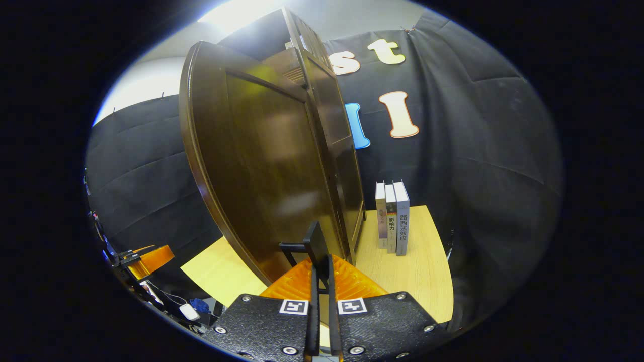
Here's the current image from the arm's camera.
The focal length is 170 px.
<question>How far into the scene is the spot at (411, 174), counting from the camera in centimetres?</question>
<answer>~84.0 centimetres</answer>
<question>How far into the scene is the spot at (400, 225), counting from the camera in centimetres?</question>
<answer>~41.6 centimetres</answer>
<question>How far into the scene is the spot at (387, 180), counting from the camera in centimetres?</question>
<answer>~90.7 centimetres</answer>
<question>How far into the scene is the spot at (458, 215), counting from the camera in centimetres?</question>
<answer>~55.6 centimetres</answer>
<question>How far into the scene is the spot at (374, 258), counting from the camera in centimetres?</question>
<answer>~49.2 centimetres</answer>
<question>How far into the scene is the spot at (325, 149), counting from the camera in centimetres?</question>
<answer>~32.8 centimetres</answer>
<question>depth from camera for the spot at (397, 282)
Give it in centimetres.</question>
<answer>~35.4 centimetres</answer>
